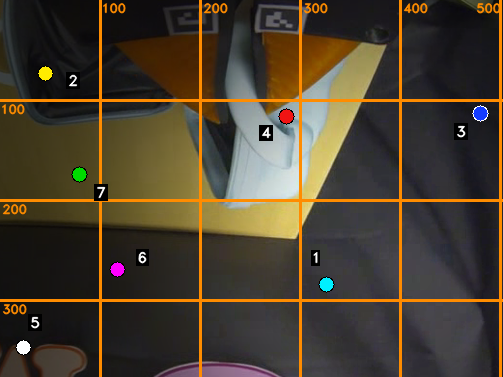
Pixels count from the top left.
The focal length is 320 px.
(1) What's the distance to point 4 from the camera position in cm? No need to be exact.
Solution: Approximately 15 cm.
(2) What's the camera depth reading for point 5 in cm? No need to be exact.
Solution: Somewhere near 37 cm.
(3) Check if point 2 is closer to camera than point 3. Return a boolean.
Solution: True
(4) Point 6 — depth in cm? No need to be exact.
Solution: I'd estimate 55 cm.
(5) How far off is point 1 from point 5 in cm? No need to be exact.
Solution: roughly 61 cm
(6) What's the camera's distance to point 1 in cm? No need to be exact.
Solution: Roughly 57 cm from the viewpoint.
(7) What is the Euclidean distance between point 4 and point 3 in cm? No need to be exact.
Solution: Around 71 cm, point to point.
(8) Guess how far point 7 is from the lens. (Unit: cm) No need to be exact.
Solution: I'd estimate 53 cm.
